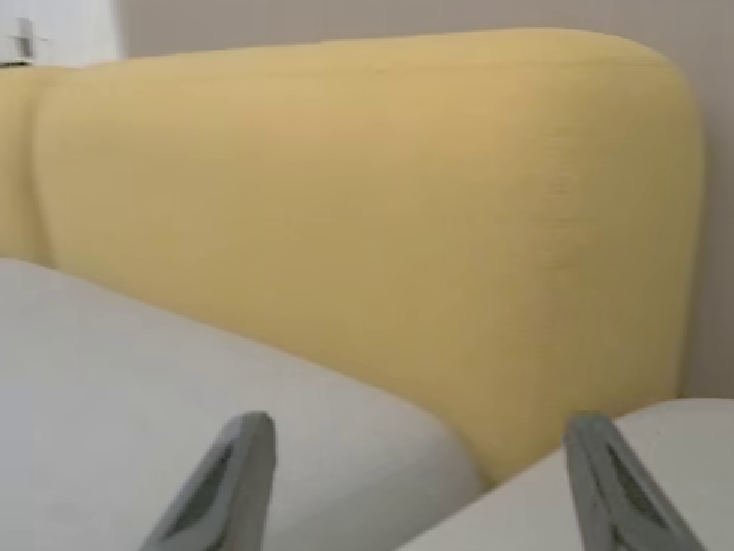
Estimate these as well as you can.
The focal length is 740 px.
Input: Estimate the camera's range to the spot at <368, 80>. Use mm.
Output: The camera is 792 millimetres from the spot at <368, 80>.
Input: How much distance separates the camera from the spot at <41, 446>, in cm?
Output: It's 59.0 centimetres away.
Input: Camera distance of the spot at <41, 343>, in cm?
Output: It's about 84.9 centimetres away.
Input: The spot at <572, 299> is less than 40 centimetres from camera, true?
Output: No
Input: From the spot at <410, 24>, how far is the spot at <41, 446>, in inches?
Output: I'd say 30.6 inches.
